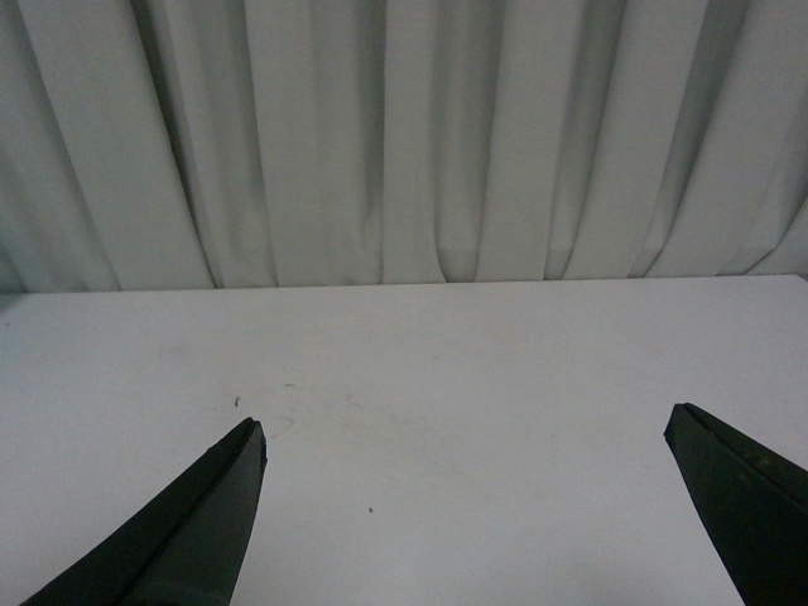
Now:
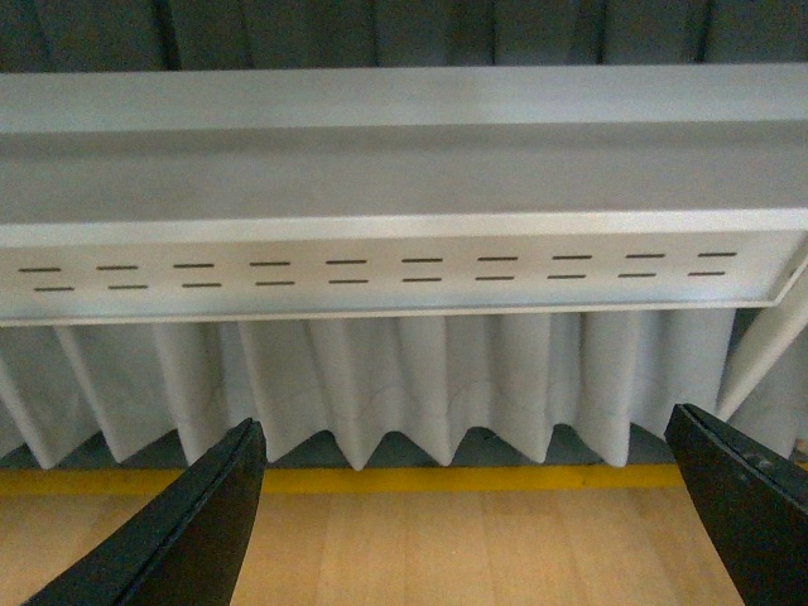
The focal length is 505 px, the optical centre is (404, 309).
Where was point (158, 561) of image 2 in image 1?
on the gripper
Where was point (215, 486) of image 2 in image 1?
on the gripper
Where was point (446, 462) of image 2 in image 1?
hidden
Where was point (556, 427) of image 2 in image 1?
hidden
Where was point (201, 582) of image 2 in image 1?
on the gripper
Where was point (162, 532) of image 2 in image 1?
on the gripper
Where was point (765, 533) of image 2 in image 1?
on the gripper
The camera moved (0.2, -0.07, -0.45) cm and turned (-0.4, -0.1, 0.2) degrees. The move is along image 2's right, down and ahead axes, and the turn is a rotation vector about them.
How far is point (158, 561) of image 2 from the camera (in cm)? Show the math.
Match in image 1: it moves with the camera, so can't triangulate
Depth ~ 6.7 cm
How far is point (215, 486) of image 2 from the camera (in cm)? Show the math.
Match in image 1: it moves with the camera, so can't triangulate
Depth ~ 8.0 cm
